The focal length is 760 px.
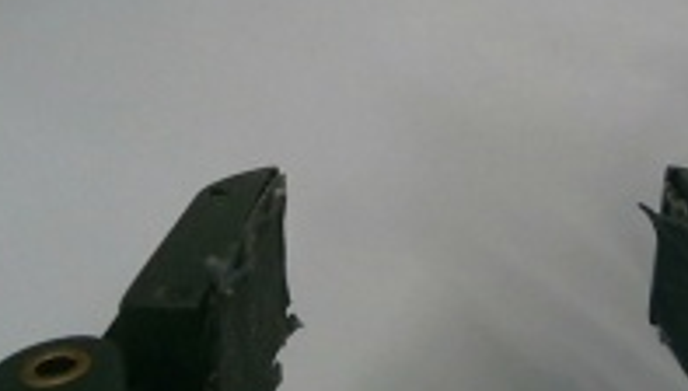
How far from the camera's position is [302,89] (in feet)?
0.572

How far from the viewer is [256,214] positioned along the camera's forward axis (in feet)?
0.288

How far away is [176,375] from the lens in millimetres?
71

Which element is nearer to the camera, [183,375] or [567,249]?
[183,375]

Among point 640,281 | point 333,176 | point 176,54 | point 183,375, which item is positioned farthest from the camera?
point 176,54

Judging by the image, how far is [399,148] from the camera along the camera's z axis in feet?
0.526

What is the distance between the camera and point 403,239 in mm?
145

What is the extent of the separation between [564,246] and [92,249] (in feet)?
0.296

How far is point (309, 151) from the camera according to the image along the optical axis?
6.37 inches

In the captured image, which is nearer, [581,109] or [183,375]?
[183,375]

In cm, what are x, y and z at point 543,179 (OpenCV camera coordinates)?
(4.1, -0.3, 15.1)

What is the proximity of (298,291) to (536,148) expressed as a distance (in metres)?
0.058

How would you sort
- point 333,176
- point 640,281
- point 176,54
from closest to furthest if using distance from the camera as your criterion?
point 640,281 < point 333,176 < point 176,54

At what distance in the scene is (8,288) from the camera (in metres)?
0.147

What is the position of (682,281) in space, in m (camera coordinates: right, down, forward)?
(0.040, 0.010, 0.086)

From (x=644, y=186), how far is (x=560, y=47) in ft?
0.147

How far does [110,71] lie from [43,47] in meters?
0.021

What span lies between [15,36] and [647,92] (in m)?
0.153

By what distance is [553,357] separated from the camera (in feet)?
0.417

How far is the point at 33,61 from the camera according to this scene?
0.188 m

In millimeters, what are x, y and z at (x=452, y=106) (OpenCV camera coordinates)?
(24, -20, 166)

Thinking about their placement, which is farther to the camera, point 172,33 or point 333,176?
point 172,33
